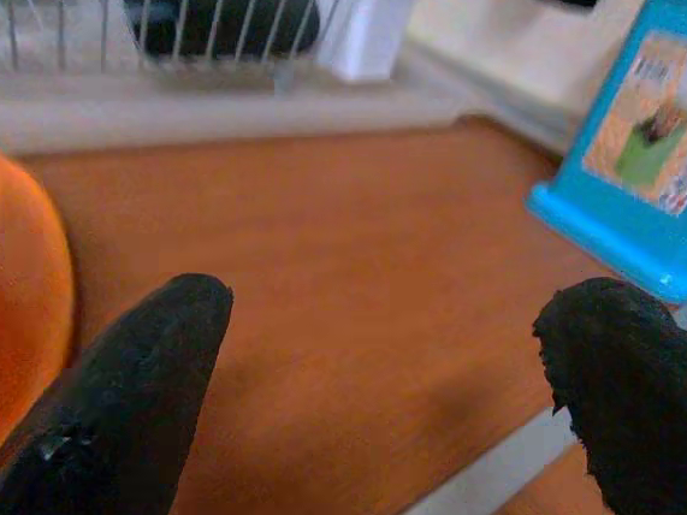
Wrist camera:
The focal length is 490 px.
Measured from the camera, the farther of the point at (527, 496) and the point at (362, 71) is the point at (362, 71).
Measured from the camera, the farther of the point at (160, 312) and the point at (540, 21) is the point at (540, 21).
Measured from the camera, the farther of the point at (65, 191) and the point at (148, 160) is the point at (148, 160).
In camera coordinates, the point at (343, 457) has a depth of 14.5 cm.
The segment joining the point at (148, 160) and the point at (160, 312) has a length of 19.5 cm.
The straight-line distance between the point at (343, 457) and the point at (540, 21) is 44.8 cm.
